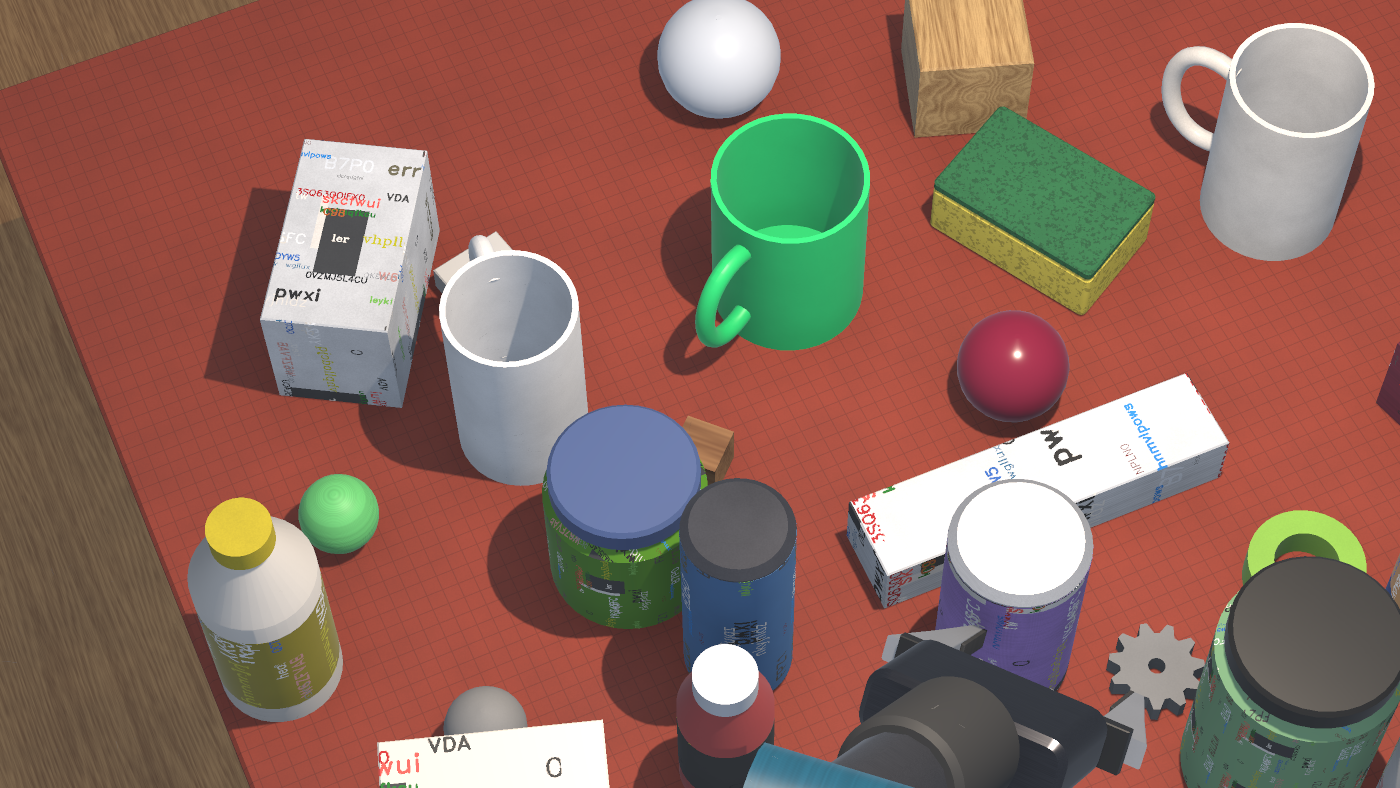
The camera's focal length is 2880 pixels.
Q1. Tell me the distance between the ball at (719, 57) and the box at (351, 273). No need to be exact. Write numbers in words.
A1. twenty-four centimetres

Q2. Farther one, the can at (1018, 576) or the ball at (719, 57)?
A2. the ball

Q3. how long is the box at (351, 273)
No need to be exact. Write numbers in words.
A3. thirteen centimetres

